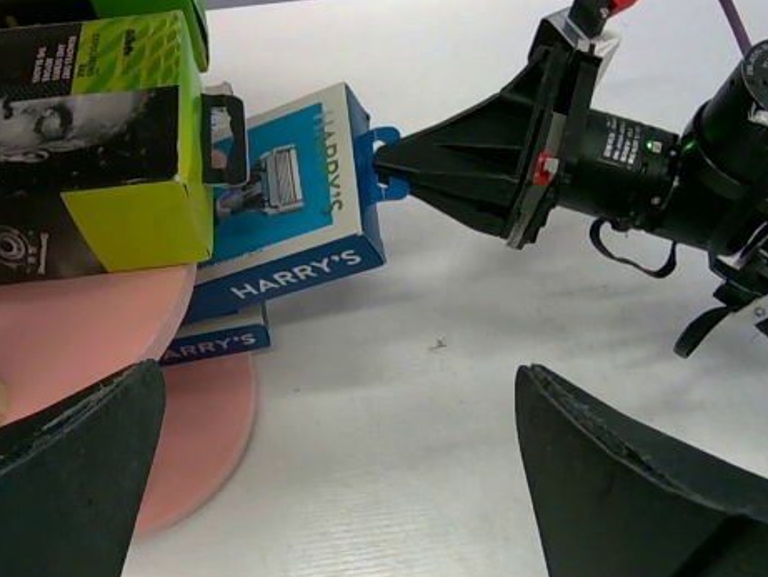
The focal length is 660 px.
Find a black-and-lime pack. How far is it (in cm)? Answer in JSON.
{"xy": [12, 154], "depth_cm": 24.2}
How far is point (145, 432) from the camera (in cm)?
13.6
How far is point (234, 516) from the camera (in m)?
0.42
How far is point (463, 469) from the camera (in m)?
0.43
